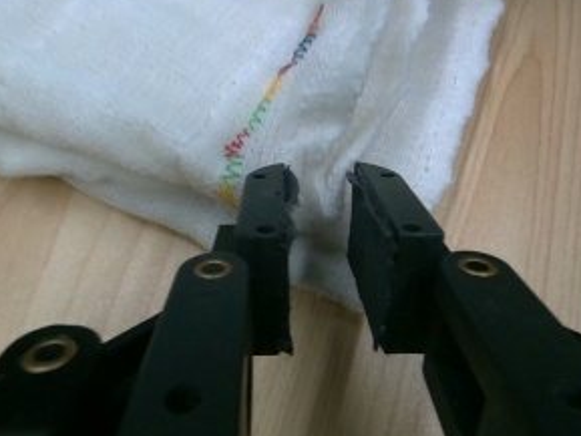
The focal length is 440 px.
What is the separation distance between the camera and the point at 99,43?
109 millimetres

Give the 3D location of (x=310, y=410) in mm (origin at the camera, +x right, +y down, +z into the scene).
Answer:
(5, 46, 103)

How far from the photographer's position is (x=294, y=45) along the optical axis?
0.12 m

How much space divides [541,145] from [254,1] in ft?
0.31

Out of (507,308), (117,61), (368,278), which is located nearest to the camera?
(507,308)

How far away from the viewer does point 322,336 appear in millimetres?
110

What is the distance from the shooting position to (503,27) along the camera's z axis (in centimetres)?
15.0

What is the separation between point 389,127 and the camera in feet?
0.40

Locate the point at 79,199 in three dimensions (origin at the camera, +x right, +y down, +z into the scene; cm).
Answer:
(-6.2, -0.5, 12.8)

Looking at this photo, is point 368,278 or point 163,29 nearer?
point 368,278

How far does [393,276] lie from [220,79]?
66 mm

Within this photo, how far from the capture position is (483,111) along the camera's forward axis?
0.448 ft

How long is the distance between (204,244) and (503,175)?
8.8 centimetres

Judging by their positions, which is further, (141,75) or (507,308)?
(141,75)

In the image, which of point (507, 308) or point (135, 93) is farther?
point (135, 93)

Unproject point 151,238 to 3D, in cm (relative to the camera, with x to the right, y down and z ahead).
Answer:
(-3.9, 0.6, 12.2)

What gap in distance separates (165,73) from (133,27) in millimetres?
17

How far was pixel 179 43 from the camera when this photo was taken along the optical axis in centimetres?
11.2

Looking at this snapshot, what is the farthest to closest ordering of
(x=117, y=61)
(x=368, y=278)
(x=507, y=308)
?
(x=117, y=61), (x=368, y=278), (x=507, y=308)

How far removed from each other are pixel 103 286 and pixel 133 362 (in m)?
0.06

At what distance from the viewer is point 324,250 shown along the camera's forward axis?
10.4 centimetres

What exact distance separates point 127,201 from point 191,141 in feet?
0.10

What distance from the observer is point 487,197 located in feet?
0.41
